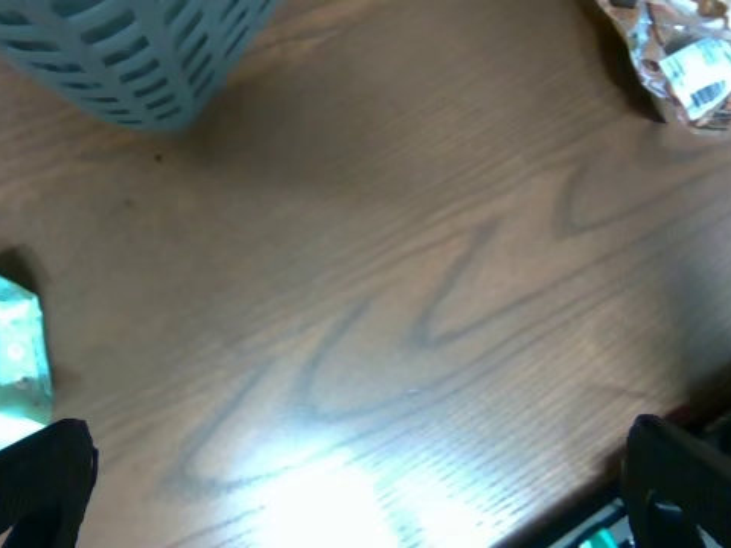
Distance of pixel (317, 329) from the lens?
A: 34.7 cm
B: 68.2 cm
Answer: A: 34.7 cm
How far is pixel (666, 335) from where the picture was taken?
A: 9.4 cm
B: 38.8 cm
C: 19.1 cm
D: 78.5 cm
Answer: B: 38.8 cm
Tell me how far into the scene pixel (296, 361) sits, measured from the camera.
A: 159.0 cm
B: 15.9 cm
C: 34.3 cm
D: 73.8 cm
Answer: C: 34.3 cm
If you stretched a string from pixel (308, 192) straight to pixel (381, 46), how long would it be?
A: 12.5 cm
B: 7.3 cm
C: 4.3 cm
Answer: A: 12.5 cm
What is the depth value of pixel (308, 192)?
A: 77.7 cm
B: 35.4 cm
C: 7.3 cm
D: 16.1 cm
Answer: B: 35.4 cm
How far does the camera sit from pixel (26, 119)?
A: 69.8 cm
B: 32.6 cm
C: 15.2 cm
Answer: B: 32.6 cm
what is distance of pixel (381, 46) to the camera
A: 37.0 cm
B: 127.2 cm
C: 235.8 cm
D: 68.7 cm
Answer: A: 37.0 cm
